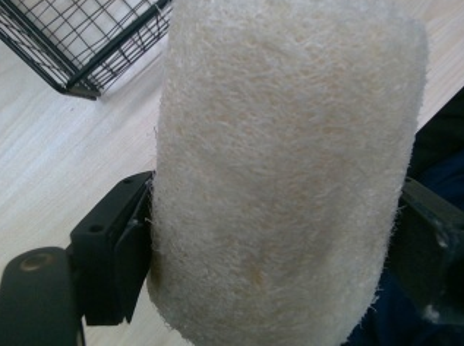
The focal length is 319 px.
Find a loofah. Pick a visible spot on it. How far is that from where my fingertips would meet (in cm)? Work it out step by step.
Where the fingertips would meet: pixel (260, 192), depth: about 11.4 cm
Loofah: pixel (289, 164), depth: about 5.9 cm
Forward = object depth - fingertip depth = 5.9 - 11.4 = -5.5 cm
Right of the fingertips: about 0.1 cm
Down from the fingertips: about -0.9 cm
Straight-line distance = sqrt(forward^2 + right^2 + down^2) = sqrt((-5.5)^2 + 0.1^2 + (-0.9)^2) = 5.6 cm
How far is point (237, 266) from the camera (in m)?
0.066
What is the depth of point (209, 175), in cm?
6.3
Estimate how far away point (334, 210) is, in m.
0.063
